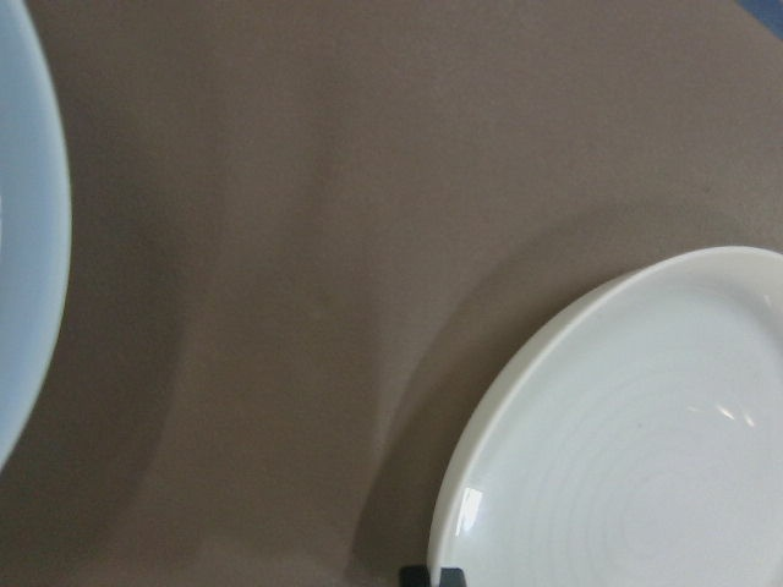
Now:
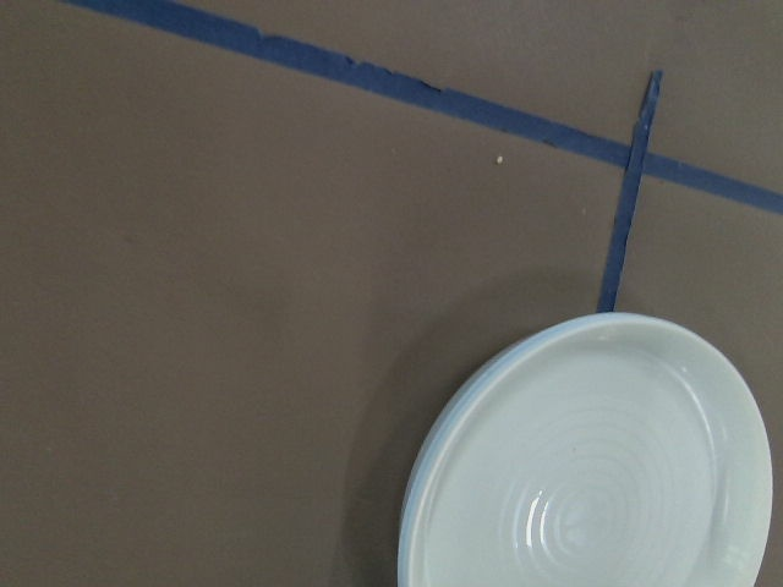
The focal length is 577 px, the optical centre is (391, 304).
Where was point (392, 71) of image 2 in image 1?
out of view
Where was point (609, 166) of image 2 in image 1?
out of view
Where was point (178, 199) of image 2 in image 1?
out of view
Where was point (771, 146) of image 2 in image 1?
out of view
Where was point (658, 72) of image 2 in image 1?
out of view
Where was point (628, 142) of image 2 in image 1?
out of view
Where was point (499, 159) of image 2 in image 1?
out of view
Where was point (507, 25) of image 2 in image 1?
out of view
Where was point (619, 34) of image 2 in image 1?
out of view
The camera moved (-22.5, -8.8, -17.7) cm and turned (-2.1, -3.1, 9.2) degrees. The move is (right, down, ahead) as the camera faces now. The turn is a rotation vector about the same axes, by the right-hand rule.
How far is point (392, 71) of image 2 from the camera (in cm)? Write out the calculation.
Same point in image 1: out of view, so can't triangulate
Estimated depth ≈ 20.9 cm
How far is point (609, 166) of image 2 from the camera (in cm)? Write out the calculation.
Same point in image 1: out of view, so can't triangulate
Estimated depth ≈ 24.7 cm
